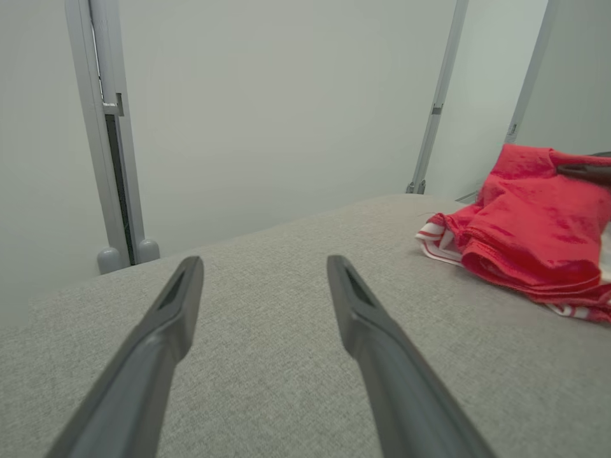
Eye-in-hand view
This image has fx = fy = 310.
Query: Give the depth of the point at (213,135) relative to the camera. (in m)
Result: 0.604m
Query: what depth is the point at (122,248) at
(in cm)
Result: 56.1cm
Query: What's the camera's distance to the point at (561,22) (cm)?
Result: 88.5cm
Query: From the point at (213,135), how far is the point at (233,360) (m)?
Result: 0.516m
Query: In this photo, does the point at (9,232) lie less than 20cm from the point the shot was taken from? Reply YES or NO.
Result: NO
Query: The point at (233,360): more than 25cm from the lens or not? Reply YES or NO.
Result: NO
